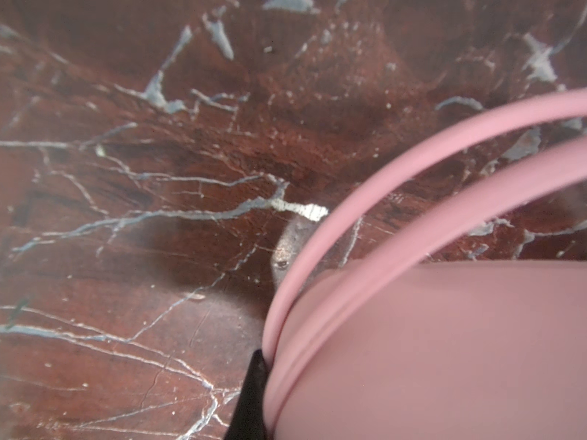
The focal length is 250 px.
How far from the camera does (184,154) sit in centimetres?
7.3

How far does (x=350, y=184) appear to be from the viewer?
89 mm

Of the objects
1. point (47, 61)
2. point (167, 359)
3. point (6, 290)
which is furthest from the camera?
point (167, 359)

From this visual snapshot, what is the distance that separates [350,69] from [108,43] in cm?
6.5

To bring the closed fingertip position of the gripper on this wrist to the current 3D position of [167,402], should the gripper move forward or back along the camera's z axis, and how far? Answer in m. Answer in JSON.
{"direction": "forward", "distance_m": 0.028}

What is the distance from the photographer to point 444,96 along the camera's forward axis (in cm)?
8.3

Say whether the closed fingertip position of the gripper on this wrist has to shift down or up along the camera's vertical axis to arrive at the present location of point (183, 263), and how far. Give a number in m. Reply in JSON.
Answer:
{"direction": "up", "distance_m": 0.035}

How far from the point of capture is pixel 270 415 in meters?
0.06

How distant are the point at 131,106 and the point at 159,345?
0.09 meters

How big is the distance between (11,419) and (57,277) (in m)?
0.09

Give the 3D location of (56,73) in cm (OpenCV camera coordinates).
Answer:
(-6.1, -3.5, 5.8)

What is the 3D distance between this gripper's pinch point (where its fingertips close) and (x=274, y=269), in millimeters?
33

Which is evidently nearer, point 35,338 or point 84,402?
point 35,338

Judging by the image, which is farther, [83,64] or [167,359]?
[167,359]

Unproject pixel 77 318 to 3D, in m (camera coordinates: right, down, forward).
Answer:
(-0.085, 0.036, 0.090)

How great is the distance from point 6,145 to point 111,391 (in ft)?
0.35

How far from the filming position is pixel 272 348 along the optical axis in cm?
8.3

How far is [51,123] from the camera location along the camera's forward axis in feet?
0.20

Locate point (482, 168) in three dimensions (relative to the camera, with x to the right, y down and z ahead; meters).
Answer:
(0.069, -0.018, 0.098)

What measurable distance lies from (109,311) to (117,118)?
0.07m

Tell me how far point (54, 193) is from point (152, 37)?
0.174ft

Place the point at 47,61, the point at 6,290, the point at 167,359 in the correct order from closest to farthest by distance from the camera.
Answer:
the point at 47,61 → the point at 6,290 → the point at 167,359

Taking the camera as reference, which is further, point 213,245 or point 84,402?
point 84,402

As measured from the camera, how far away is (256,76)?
0.07m

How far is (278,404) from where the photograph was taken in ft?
0.22

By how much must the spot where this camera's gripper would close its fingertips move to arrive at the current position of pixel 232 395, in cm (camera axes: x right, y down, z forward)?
(-2.3, 3.6, 3.5)

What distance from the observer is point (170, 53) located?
0.06 meters
